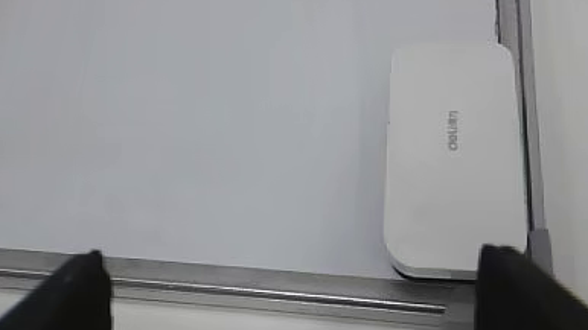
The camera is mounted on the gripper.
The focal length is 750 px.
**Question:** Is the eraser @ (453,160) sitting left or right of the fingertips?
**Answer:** right

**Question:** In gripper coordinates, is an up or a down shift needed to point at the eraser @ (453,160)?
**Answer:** down

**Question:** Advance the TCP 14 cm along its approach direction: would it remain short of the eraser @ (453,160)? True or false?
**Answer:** true

